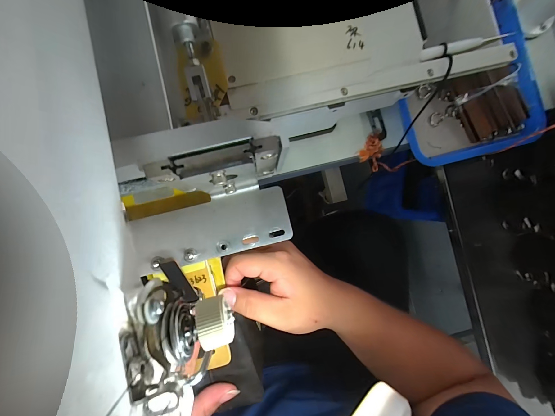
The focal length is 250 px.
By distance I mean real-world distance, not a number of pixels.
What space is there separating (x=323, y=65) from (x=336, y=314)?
0.265 metres

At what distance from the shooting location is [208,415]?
0.216 m

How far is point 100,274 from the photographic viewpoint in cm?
7.6

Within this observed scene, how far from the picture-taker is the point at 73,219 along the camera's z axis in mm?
71

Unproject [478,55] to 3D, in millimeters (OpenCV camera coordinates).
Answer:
(238, -182, 293)

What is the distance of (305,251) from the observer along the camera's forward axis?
0.804 m

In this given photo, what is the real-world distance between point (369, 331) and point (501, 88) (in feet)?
1.335

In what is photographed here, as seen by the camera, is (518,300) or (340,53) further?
(518,300)

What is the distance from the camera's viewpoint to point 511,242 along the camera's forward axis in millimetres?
502

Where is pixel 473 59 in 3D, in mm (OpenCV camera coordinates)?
(233, -177, 293)

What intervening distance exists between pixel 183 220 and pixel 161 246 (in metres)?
0.031

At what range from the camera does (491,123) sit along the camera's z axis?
0.384m

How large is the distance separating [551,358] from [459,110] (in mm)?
518

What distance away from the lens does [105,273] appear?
8.0cm

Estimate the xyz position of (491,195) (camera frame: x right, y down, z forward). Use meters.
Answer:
(0.458, -0.027, 0.528)

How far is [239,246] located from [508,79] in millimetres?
468

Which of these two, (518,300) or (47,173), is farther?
(518,300)

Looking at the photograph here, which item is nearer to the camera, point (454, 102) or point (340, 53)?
point (340, 53)

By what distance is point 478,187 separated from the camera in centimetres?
54.6

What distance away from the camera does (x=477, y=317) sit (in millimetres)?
515

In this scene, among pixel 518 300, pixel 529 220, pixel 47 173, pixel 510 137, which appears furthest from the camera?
pixel 518 300

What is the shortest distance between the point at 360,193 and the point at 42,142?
0.926m

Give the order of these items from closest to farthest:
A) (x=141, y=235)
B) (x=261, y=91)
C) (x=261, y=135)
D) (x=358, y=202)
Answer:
(x=261, y=135), (x=141, y=235), (x=261, y=91), (x=358, y=202)
